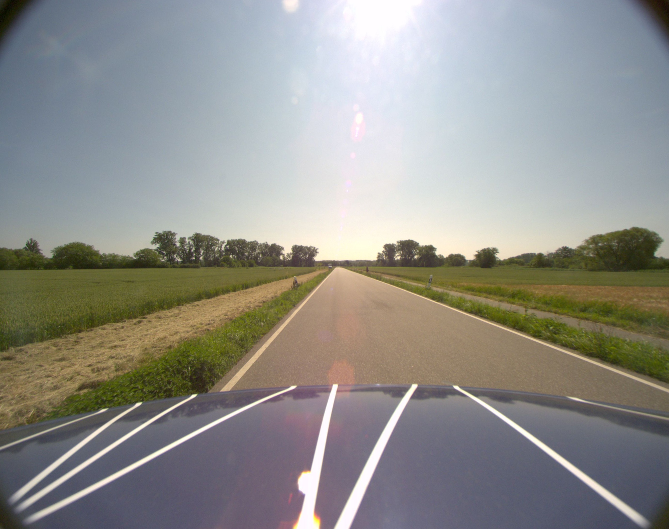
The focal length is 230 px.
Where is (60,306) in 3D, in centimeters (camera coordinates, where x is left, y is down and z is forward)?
(1209, 171, 1031)

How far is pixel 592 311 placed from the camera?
8631 millimetres

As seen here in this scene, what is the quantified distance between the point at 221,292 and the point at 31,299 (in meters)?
9.67

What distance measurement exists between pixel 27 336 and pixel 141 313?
343cm

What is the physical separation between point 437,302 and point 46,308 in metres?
16.6

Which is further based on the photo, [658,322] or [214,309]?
[214,309]

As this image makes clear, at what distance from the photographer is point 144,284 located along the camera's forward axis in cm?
2179

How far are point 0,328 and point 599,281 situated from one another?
1658 inches

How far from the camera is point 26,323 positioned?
6871mm

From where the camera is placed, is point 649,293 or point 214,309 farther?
point 649,293

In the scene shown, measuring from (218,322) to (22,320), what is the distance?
5748mm

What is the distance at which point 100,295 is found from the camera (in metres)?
14.6

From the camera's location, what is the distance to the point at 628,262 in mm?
77692

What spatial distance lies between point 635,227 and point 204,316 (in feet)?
418

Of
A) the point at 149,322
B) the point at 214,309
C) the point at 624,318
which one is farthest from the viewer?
the point at 214,309

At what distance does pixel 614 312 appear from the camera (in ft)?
26.5

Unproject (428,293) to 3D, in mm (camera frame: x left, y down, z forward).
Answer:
(-4751, 1333, 12061)

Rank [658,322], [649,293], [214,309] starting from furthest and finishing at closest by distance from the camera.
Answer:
[649,293], [214,309], [658,322]

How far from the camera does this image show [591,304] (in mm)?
8823

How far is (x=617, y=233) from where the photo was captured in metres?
79.9

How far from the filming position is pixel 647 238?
75717mm

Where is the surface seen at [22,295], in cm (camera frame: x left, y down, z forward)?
(1940, 174, 1454)

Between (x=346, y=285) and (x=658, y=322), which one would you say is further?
(x=346, y=285)
